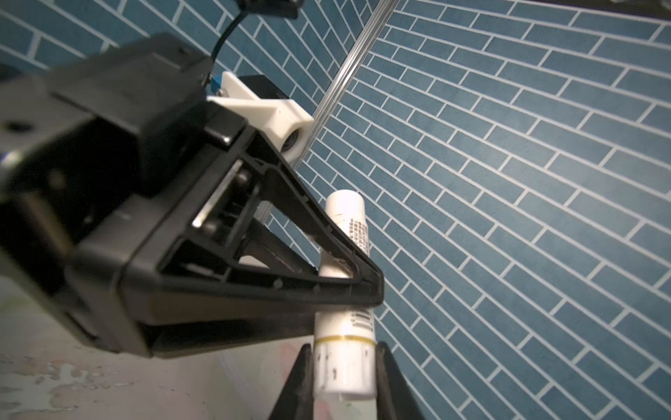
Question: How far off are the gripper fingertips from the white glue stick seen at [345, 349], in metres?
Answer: 0.013m

